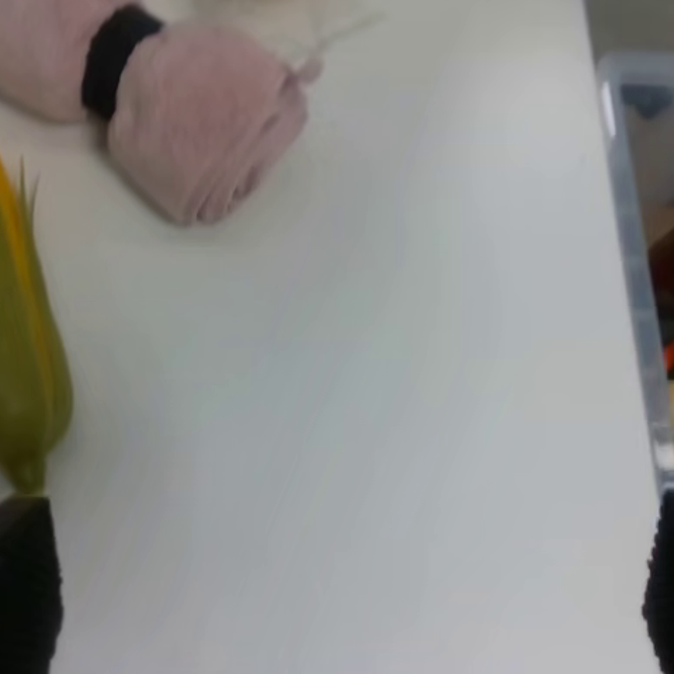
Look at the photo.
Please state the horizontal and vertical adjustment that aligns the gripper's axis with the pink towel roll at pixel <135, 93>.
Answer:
I'd say 9.3 cm to the left and 2.3 cm up.
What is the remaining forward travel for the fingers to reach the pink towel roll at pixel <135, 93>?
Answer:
32.7 cm.
